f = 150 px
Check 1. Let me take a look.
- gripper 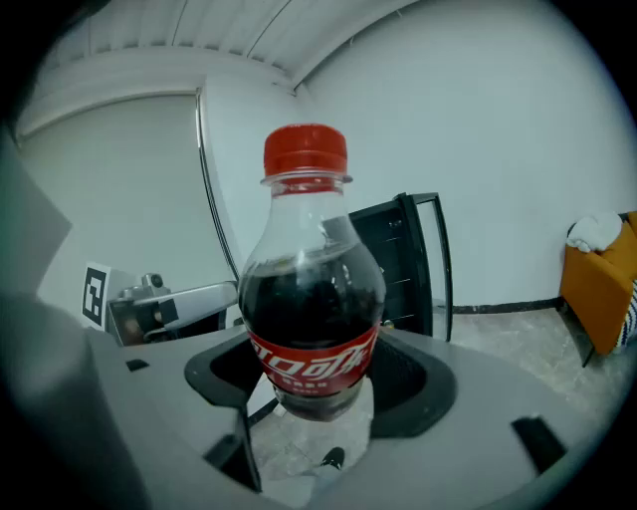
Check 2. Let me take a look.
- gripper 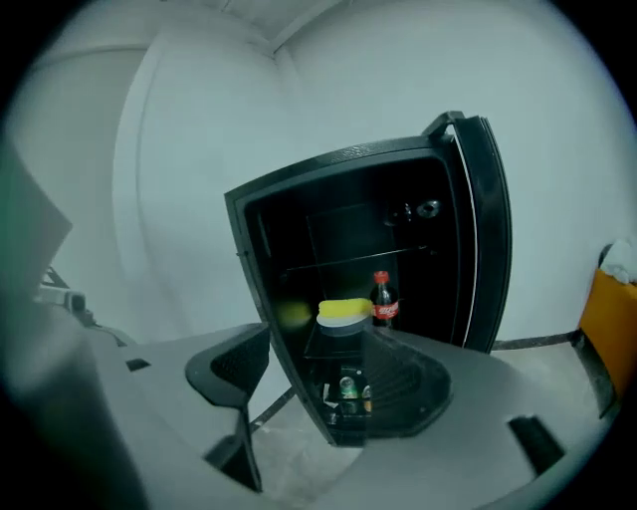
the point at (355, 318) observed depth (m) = 0.406
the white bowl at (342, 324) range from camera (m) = 0.394
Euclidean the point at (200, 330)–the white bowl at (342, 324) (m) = 0.533
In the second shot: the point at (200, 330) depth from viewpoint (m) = 0.452
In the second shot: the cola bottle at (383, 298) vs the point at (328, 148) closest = cola bottle at (383, 298)
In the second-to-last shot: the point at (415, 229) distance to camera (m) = 0.537
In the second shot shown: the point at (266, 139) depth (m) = 0.706
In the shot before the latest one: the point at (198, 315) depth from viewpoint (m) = 0.104
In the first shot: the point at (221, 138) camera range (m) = 0.726
